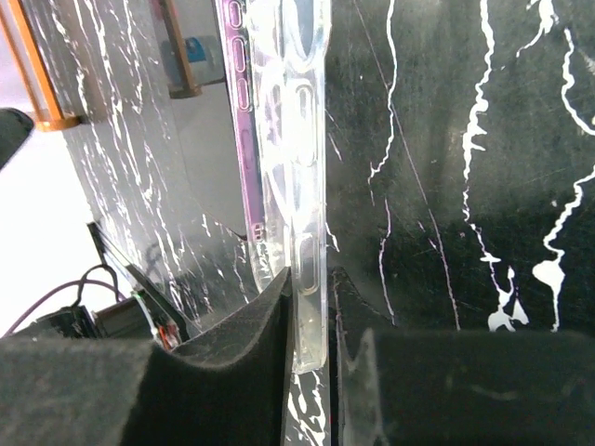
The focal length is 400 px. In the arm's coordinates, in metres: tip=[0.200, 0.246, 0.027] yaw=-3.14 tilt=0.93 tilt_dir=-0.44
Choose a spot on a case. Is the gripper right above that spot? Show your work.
Case: pixel (277, 37)
Where the gripper would land: (340, 259)
Gap right in the image ≈ -0.024 m
Gap up in the image ≈ 0.078 m
Image right, in the arm's axes = (cos(yaw), sin(yaw)) = (cos(-3.14), sin(-3.14)) = (-1.000, -0.002)
Image up, in the arm's axes = (-sin(yaw), cos(yaw)) = (0.002, -1.000)
Move = gap right * image right + gap up * image up = -0.024 * (-1.000, -0.002) + 0.078 * (0.002, -1.000) = (0.024, -0.078) m
Target = tip + move = (0.200, 0.246) + (0.024, -0.078) = (0.224, 0.168) m
Distance to move = sqrt(0.024^2 + (-0.078)^2) = 0.082 m
Lined up (within 0.02 m)? 0.082 >= 0.02, so no
